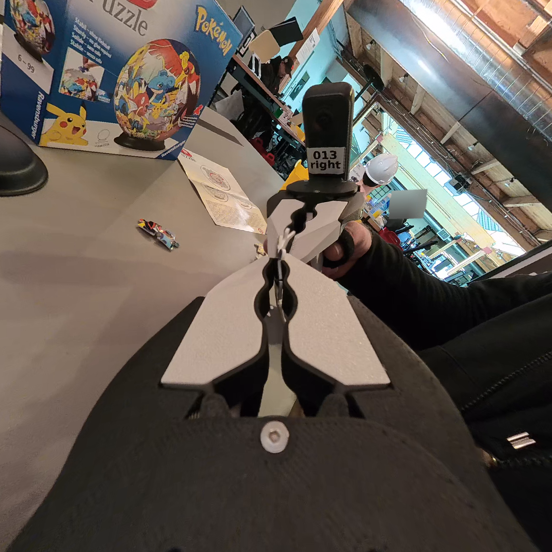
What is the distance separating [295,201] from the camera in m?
0.220

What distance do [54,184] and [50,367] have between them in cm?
16.5

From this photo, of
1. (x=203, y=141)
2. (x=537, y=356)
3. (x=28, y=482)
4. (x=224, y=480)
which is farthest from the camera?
(x=203, y=141)

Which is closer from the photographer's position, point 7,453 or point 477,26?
point 7,453

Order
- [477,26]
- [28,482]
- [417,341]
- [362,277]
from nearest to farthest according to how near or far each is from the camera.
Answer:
[28,482], [362,277], [417,341], [477,26]

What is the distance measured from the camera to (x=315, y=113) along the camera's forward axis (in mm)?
211

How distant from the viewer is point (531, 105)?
2593 mm

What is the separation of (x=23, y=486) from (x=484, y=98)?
4750mm

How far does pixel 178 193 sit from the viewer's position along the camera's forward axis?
32.8cm

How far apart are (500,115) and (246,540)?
15.338 feet

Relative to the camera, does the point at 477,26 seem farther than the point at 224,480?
Yes

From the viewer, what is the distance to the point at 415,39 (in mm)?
3214

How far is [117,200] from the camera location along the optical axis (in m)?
0.241

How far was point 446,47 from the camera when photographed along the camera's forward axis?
304.7 centimetres

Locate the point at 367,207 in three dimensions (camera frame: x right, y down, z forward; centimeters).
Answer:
(73.2, -55.0, 185.7)

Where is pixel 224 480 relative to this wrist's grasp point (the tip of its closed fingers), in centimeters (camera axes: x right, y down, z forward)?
(-1.0, 4.8, -10.0)

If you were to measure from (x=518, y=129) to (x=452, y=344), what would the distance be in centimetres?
439.0

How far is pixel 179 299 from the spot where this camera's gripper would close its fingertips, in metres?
0.120

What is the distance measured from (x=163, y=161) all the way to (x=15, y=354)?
0.321m

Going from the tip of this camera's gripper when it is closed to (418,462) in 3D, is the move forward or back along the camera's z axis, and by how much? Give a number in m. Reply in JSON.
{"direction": "back", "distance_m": 0.097}

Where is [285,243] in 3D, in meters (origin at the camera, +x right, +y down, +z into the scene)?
(0.007, -0.022, 0.157)

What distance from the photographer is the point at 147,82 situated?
24.7 centimetres

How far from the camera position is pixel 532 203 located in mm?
4597

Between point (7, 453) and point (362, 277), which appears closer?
point (7, 453)

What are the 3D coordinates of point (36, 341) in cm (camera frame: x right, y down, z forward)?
(-13.5, 3.7, 13.1)

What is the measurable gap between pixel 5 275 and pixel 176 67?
0.268m

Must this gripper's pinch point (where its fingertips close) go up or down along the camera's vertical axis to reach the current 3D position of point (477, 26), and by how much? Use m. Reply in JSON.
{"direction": "up", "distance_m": 2.804}
